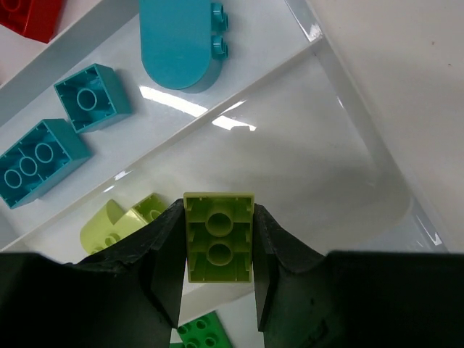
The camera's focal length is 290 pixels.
### With y measured upward from the image's bottom edge, is the y of the red brick at x=29, y=14 less than the y of the pale yellow brick at x=219, y=235?
no

### Would pushing the pale yellow brick at x=219, y=235 toward the red brick at x=29, y=14 send it rightward in this image?
no

### If the red brick at x=29, y=14 were turned to face away from the pale yellow brick at x=219, y=235, which way would it face in the image, right or left?
left

